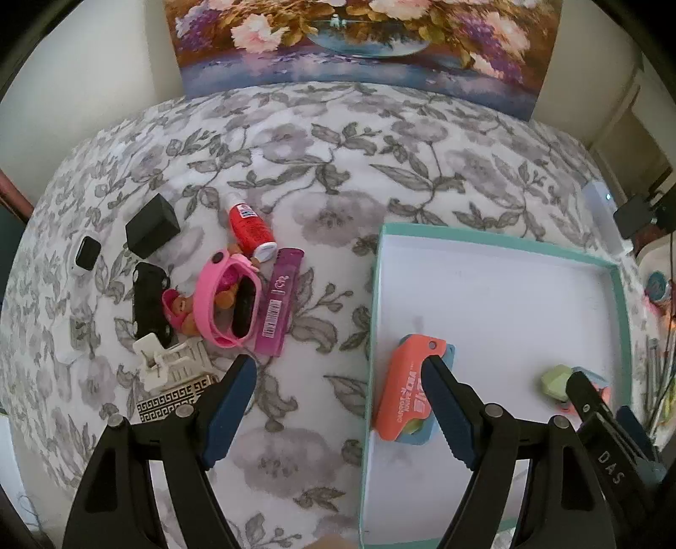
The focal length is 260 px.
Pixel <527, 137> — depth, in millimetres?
264 millimetres

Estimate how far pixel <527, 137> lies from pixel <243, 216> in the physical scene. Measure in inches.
16.2 inches

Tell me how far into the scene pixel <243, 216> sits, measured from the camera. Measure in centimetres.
19.2 centimetres

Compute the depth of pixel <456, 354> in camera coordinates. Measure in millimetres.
170 millimetres

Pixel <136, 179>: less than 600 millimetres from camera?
yes

